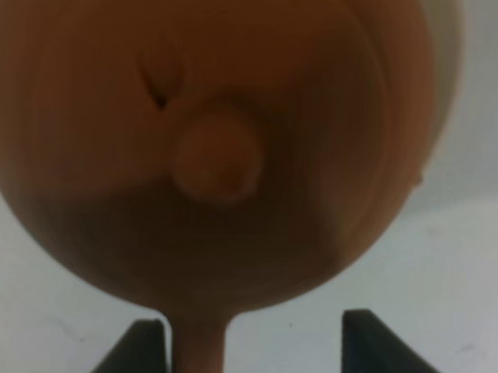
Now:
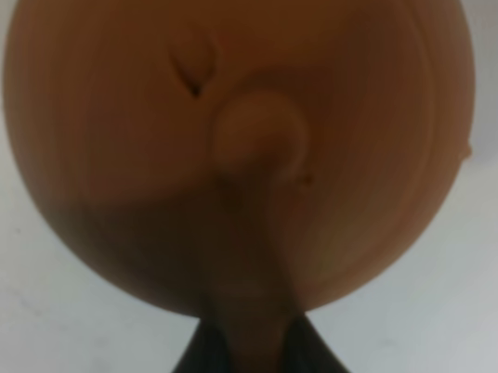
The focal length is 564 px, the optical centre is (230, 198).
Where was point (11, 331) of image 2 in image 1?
[54, 359]
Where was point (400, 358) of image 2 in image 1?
[480, 362]
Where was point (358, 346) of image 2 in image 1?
[428, 352]
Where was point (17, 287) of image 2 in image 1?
[53, 313]
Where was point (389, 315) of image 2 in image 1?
[461, 316]
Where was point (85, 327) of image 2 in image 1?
hidden
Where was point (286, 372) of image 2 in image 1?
on the gripper
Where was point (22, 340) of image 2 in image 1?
[66, 367]
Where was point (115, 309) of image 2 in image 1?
hidden
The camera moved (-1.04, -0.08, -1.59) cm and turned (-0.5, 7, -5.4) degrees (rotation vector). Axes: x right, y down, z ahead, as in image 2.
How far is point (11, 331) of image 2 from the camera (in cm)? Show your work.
In image 1: (54, 359)
Lens distortion: small
Corrected for the turn = (54, 359) rotated by (0.5, -7, 5.4) degrees = (-40, 340)
Shift in x = -40 - 11 = -51 px
Pixels from centre = -40 - 230 = -270 px
Depth = (focal length × move right - pixels from centre × move ahead) / shift = (564 × (-1.04) - (-270) × (-1.59)) / (-51) = (-586.56 - 429.3) / (-51) = -1015.86 / (-51) = 19.9 cm
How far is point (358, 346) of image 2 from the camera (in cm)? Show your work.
In image 1: (428, 352)
Lens distortion: small
Corrected for the turn = (428, 352) rotated by (0.5, -7, 5.4) degrees = (339, 356)
Shift in x = 339 - 358 = -19 px
Pixels from centre = 339 - 230 = 109 px
Depth = (focal length × move right - pixels from centre × move ahead) / shift = (564 × (-1.04) - 109 × (-1.59)) / (-19) = (-586.56 - (-173.31)) / (-19) = -413.25 / (-19) = 21.8 cm
